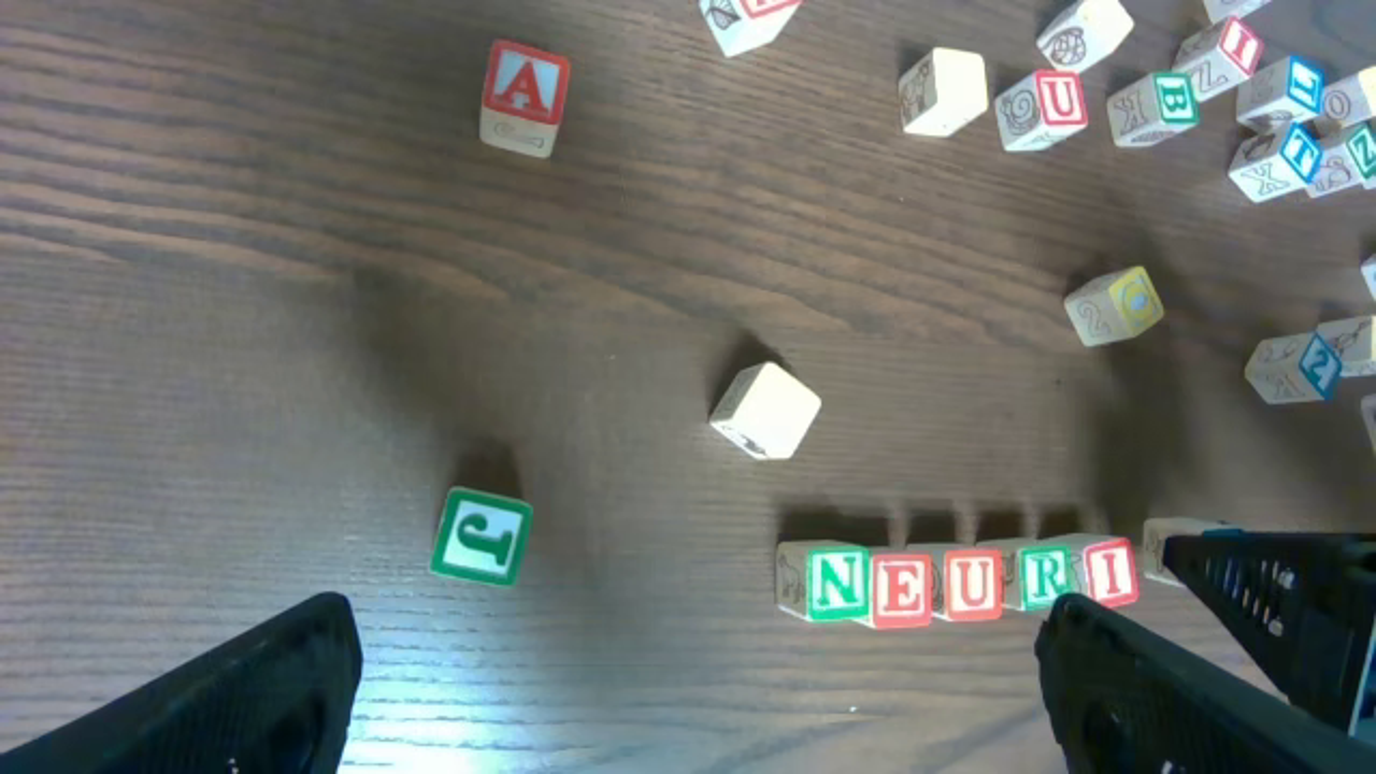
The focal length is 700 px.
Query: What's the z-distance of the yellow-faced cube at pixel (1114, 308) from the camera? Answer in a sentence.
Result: The z-distance from the camera to the yellow-faced cube at pixel (1114, 308) is 357 millimeters.
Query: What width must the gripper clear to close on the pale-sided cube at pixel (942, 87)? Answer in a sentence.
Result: The true width of the pale-sided cube at pixel (942, 87) is 42 millimeters.
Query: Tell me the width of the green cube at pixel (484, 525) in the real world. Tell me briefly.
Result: The green cube at pixel (484, 525) is roughly 30 millimeters across.
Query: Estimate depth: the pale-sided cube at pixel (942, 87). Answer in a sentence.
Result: The range from the camera to the pale-sided cube at pixel (942, 87) is 334 millimeters.
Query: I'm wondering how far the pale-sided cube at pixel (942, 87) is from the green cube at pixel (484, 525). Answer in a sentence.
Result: Measured point to point, the green cube at pixel (484, 525) and the pale-sided cube at pixel (942, 87) are 287 millimeters apart.
